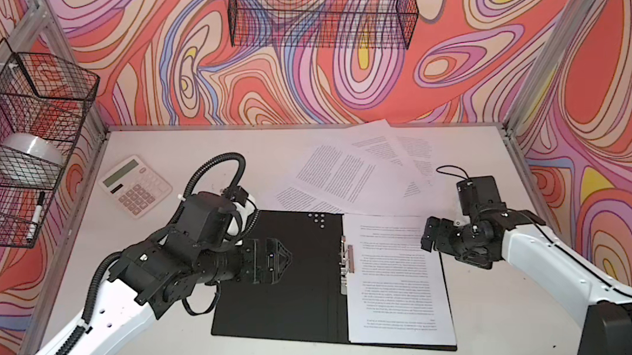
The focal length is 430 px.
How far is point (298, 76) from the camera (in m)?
1.161
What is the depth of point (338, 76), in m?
1.162
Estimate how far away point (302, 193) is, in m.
1.091
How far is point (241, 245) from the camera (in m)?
0.653
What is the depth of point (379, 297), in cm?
91.2
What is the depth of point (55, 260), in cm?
101.5
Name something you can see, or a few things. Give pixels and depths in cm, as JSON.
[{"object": "metal folder clip mechanism", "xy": [346, 250], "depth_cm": 97.3}, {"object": "pink desk calculator", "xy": [133, 182], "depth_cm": 107.1}, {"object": "white tape roll", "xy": [32, 149], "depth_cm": 75.2}]
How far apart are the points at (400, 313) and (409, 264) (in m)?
0.116
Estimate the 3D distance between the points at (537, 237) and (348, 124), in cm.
74.1
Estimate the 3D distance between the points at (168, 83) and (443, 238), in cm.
79.2
